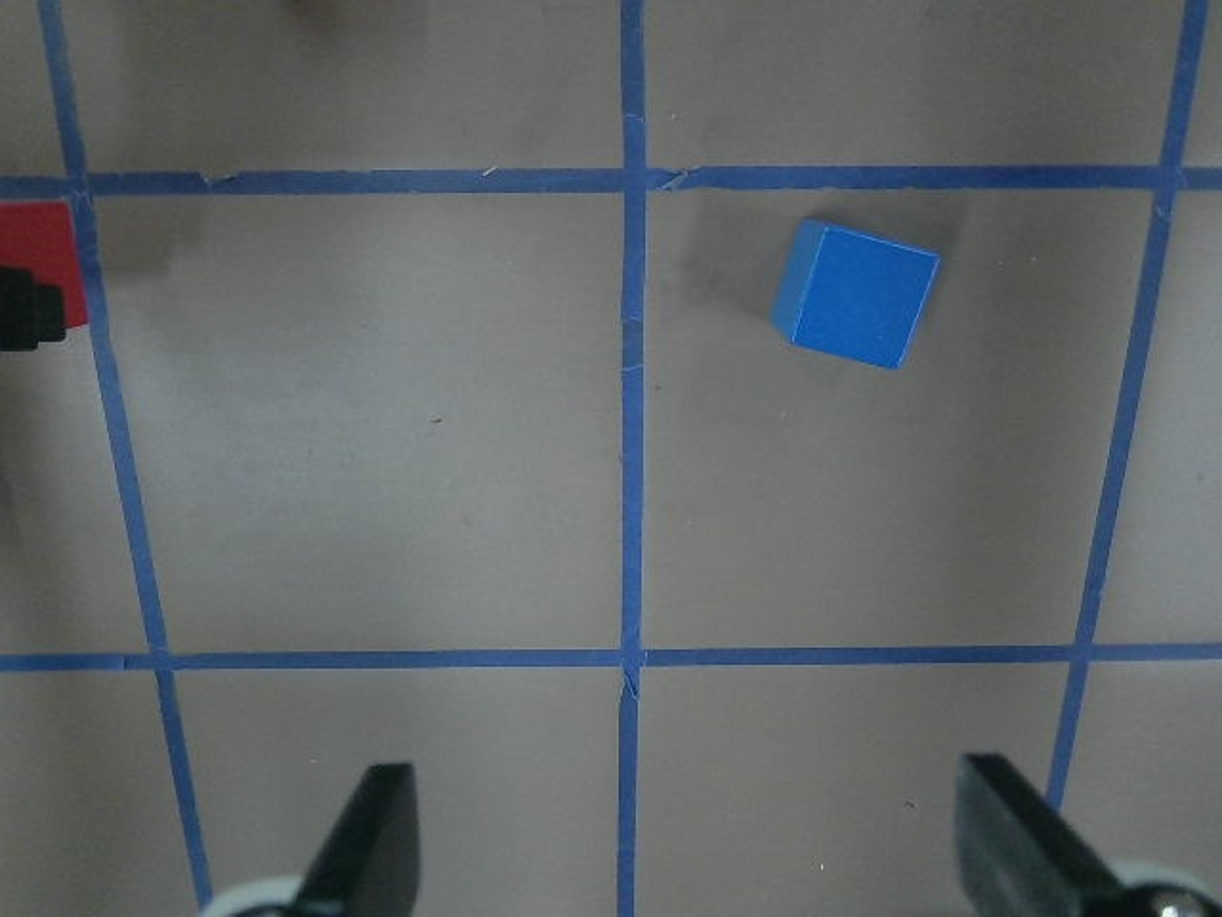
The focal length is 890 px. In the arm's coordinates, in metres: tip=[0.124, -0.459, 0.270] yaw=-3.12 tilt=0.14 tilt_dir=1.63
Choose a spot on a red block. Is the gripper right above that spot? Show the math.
Red block: at (35, 230)
Going straight down, the gripper lands at: (636, 437)
Gap right in the picture ~ -0.232 m
Gap up in the picture ~ 0.103 m
Picture right, in the arm's axes = (cos(yaw), sin(yaw)) = (cos(-3.12), sin(-3.12)) = (-1.000, -0.022)
Picture up, in the arm's axes = (-sin(yaw), cos(yaw)) = (0.022, -1.000)
Move = gap right * picture right + gap up * picture up = -0.232 * (-1.000, -0.022) + 0.103 * (0.022, -1.000) = (0.234, -0.098) m
New position = tip + move = (0.124, -0.459) + (0.234, -0.098) = (0.358, -0.557) m
Length of the move = sqrt(0.234**2 + (-0.098)**2) = 0.254 m
Lined up (within 0.02 m)? 0.254 >= 0.02, so no
